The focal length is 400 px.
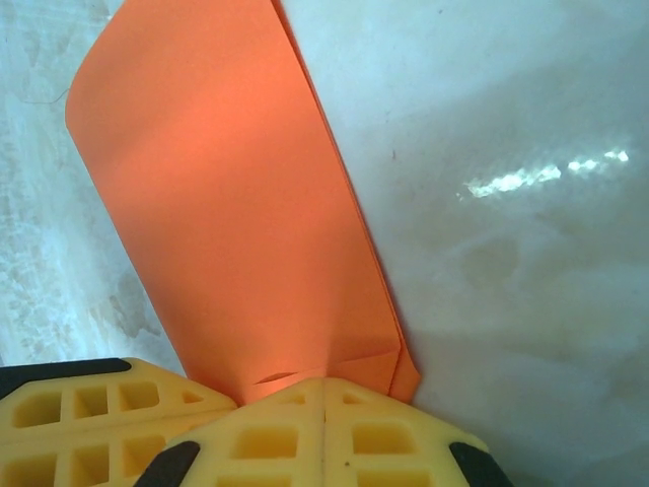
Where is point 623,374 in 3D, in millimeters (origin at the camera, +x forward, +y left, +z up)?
(54, -41, -18)

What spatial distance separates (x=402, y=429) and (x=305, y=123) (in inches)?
2.36

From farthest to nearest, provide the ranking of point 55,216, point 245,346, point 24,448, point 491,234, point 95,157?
1. point 55,216
2. point 95,157
3. point 245,346
4. point 24,448
5. point 491,234

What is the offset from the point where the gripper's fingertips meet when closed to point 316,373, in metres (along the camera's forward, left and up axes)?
(0.002, 0.003, 0.005)

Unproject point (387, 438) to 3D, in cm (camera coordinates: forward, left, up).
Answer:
(7.1, -1.1, -3.4)

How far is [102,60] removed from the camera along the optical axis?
0.12 meters

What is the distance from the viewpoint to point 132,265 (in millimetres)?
154

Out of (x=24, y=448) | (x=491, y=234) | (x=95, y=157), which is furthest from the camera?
(x=95, y=157)

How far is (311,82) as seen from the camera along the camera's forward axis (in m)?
0.08

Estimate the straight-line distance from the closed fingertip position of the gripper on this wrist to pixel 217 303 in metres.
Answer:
0.04

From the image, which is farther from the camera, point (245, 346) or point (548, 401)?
point (245, 346)

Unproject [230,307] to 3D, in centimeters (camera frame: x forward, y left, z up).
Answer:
(11.2, 2.6, -1.7)

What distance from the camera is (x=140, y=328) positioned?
0.17 metres

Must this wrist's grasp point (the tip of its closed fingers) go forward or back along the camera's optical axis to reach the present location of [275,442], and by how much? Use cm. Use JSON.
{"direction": "back", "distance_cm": 2.2}

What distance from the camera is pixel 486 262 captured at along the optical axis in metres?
0.06

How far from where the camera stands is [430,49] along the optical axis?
0.06 meters

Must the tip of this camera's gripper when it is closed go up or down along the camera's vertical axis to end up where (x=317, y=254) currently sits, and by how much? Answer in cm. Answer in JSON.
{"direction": "up", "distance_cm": 3.4}

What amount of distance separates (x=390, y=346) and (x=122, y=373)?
8.0cm

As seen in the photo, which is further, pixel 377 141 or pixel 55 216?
pixel 55 216

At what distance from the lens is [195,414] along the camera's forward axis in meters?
0.11

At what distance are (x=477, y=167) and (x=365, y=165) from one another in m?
0.02

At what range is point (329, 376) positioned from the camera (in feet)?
0.30

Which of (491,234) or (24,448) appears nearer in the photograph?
(491,234)

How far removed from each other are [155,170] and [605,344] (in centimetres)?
11.5

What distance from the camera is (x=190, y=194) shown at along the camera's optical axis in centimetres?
10.9

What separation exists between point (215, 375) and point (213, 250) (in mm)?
45

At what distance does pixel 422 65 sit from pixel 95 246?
0.17m
